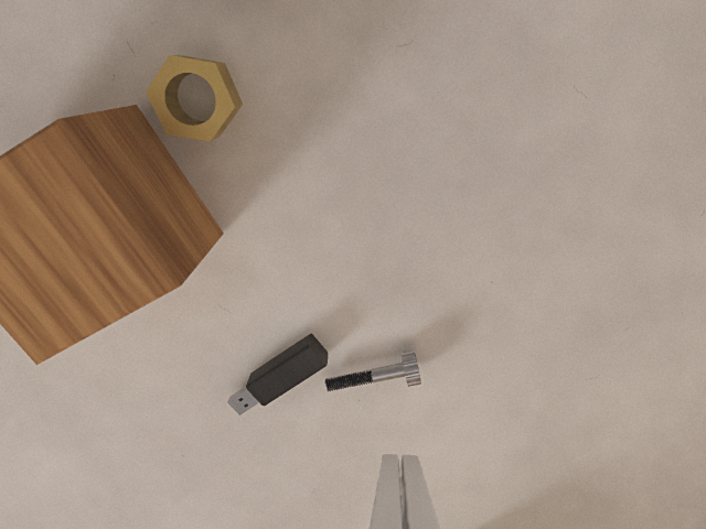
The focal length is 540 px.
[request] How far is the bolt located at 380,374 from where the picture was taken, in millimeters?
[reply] About 224 mm.
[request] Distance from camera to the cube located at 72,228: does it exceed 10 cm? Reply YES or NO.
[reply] YES.
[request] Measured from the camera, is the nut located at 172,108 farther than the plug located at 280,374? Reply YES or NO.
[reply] NO.
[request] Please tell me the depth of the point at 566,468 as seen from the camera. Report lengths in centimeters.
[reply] About 25.1 cm.
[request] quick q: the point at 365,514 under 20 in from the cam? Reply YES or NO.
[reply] YES.
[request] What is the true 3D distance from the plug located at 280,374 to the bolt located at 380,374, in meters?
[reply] About 0.041 m.
